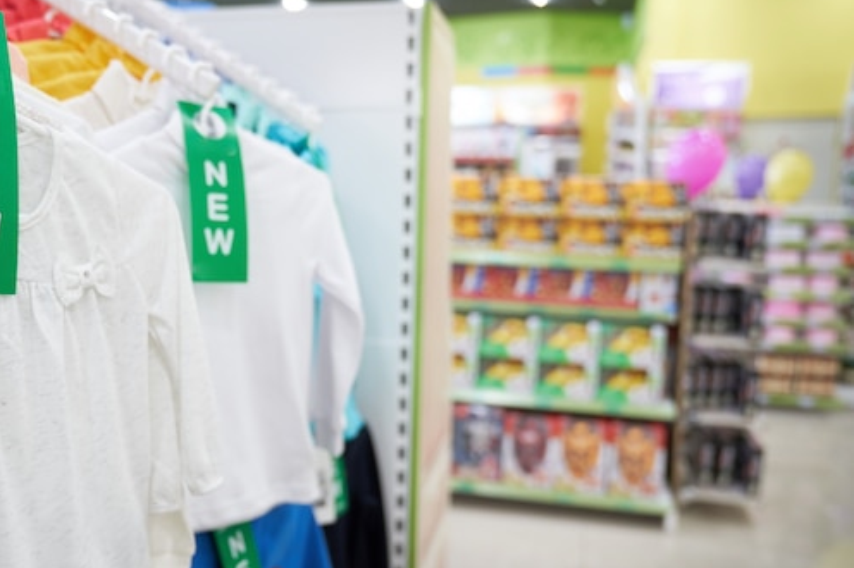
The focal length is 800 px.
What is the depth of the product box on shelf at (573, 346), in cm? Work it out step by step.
Opposite edges: (540, 348), (599, 348)
True span ≈ 30.8 cm
Span in the image = 599 - 540 = 59 px
Distance from the camera = focal length · true span / span in the image = 800 · 30.8 / 59 = 417.6 cm
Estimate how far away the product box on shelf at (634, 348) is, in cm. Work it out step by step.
Opposite edges: (602, 348), (665, 348)
True span ≈ 32.5 cm
Span in the image = 665 - 602 = 63 px
Distance from the camera = focal length · true span / span in the image = 800 · 32.5 / 63 = 412.7 cm
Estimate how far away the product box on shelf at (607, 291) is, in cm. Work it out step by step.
Opposite edges: (569, 287), (638, 291)
True span ≈ 36.1 cm
Span in the image = √((638 - 569)² + (291 - 287)²) = 69 px
Distance from the camera = focal length · true span / span in the image = 800 · 36.1 / 69 = 418.6 cm
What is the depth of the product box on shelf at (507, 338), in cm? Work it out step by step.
Opposite edges: (482, 338), (540, 338)
True span ≈ 31.5 cm
Span in the image = 540 - 482 = 58 px
Distance from the camera = focal length · true span / span in the image = 800 · 31.5 / 58 = 434.5 cm
